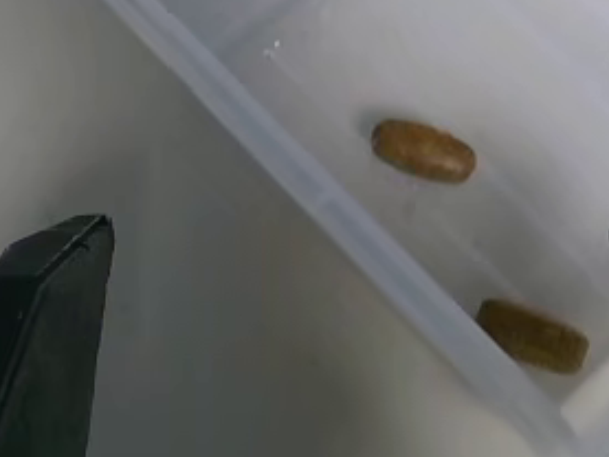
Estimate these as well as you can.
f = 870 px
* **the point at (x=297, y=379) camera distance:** 15.3 cm.
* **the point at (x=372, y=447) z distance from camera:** 14.9 cm.
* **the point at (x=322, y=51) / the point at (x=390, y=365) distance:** 6.2 cm.
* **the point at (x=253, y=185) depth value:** 16.3 cm.
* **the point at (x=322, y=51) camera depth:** 16.9 cm.
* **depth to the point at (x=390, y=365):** 15.3 cm.
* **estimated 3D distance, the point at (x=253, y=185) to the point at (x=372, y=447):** 5.2 cm.
